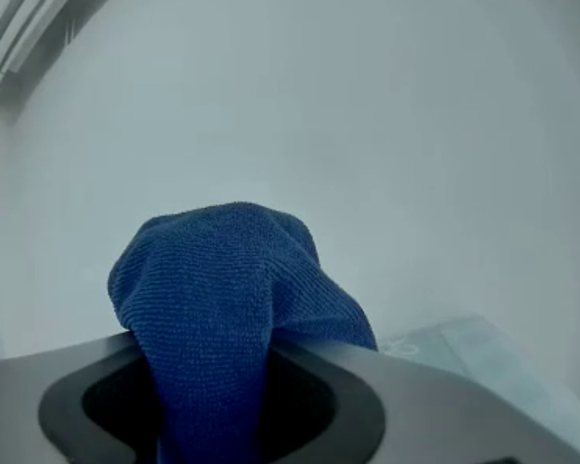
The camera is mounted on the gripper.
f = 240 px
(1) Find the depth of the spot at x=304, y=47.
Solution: 578 millimetres
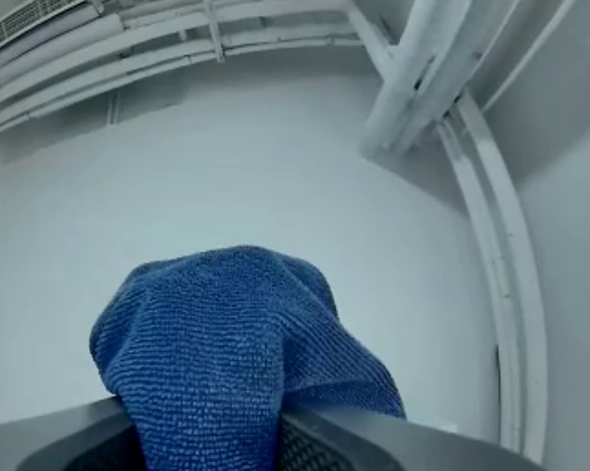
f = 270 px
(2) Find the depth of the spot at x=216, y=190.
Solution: 1496 millimetres
